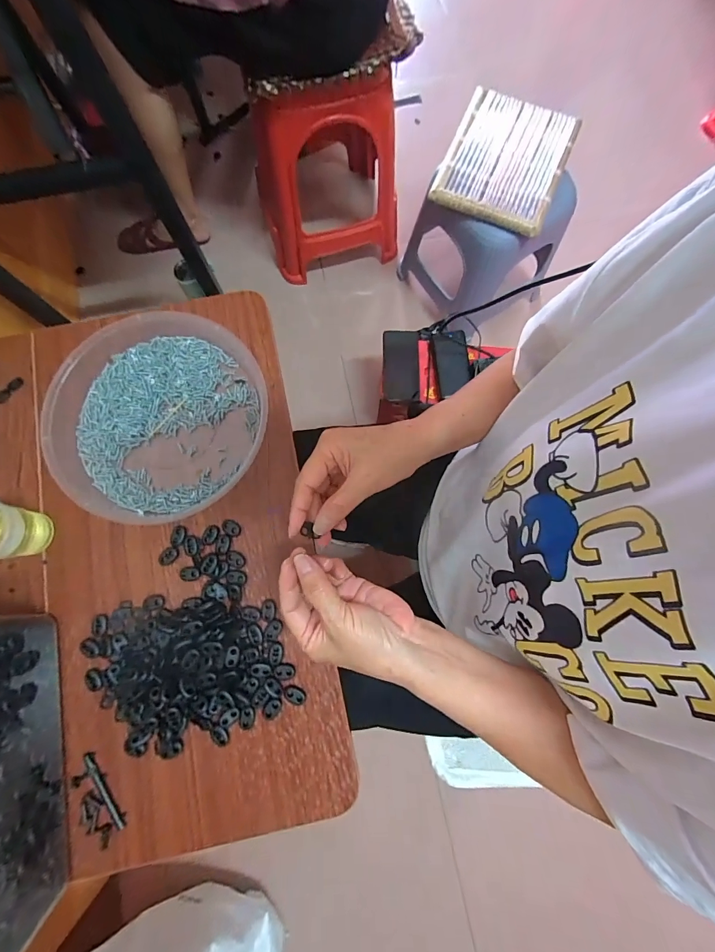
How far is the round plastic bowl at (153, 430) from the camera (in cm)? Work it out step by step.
Edges: (41, 418), (267, 418)
Actual size ≈ 25.2 cm
Size in the image = 267 − 41 = 226 px
Focal length ≈ 380 px
Distance from the camera = focal length × actual size / size in the image = 380 × 25.2 / 226 = 42.4 cm
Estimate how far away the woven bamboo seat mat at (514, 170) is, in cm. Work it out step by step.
Edges: (525, 102), (482, 221)
Actual size ≈ 25.9 cm
Size in the image = √((525 − 482)² + (221 − 102)²) = 127 px
Distance from the camera = focal length × actual size / size in the image = 380 × 25.9 / 127 = 77.5 cm
